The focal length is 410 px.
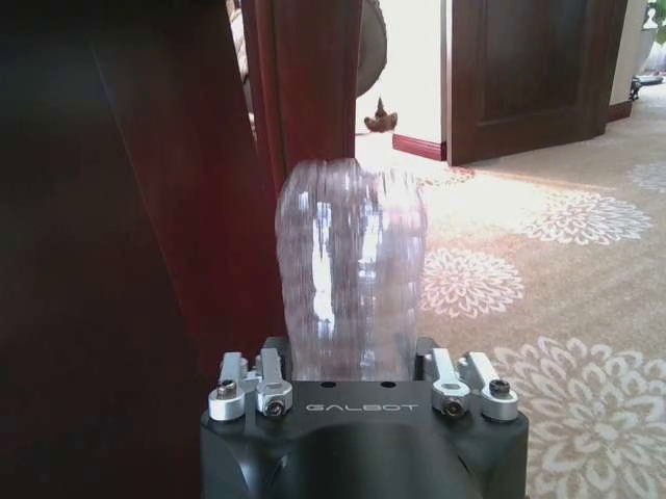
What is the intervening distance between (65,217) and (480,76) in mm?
1711

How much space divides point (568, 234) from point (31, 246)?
1.274m

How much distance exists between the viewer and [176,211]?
617 mm

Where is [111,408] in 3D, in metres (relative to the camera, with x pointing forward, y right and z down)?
(0.671, -0.360, 0.263)

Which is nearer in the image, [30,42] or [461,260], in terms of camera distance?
[30,42]

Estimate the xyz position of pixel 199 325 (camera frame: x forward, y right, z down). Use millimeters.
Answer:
(692, -220, 129)

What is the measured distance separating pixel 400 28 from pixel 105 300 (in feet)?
6.312

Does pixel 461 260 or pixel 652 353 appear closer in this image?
pixel 652 353

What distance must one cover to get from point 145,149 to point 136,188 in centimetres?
5.8

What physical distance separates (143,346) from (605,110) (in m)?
2.262

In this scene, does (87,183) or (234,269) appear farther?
(234,269)

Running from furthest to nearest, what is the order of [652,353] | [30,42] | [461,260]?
1. [461,260]
2. [652,353]
3. [30,42]

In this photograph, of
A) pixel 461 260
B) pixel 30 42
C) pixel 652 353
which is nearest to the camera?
pixel 30 42

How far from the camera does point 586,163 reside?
1.690m

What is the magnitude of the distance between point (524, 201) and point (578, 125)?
0.848 meters

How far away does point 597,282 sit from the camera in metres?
0.956

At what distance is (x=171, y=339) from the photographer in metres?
0.680

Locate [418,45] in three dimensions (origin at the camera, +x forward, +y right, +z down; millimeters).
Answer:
(1883, 422, -958)

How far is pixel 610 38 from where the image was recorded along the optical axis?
1.817m

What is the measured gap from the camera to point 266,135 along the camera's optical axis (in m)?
0.277

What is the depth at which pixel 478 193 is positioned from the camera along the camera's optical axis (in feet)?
5.044

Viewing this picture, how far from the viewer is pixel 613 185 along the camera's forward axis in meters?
1.448

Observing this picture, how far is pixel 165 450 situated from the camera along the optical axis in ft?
1.984
